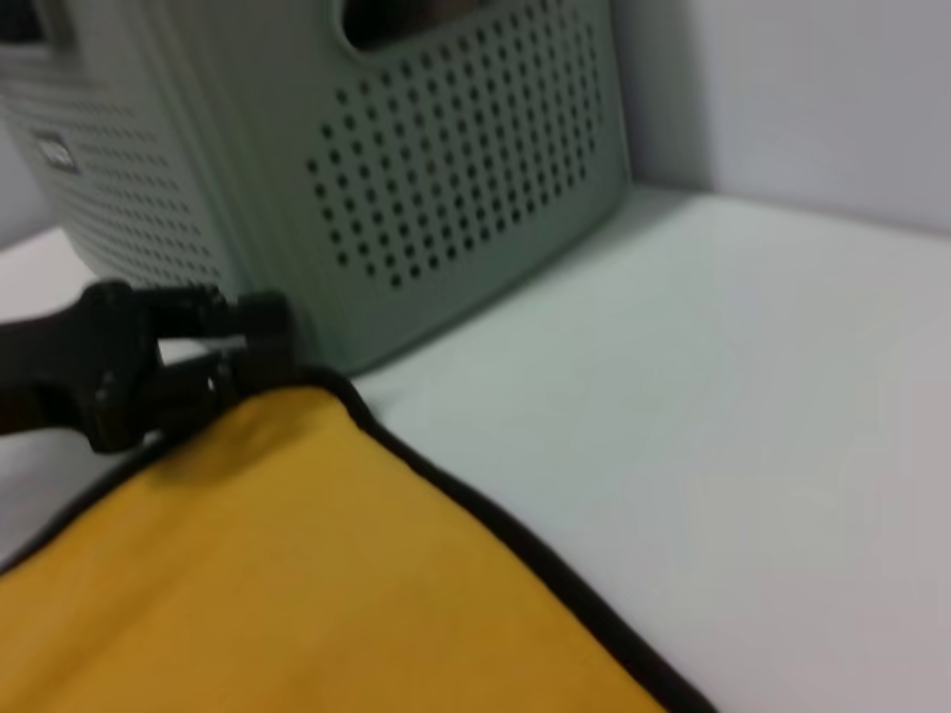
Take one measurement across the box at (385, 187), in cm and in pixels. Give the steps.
Actual size ≈ 31.3 cm
Edge pixels: (43, 187), (624, 187)
Size in pixels = 624 - 43 = 581 px
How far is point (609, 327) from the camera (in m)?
0.400
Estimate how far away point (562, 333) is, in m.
0.405
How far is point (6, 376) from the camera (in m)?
0.316
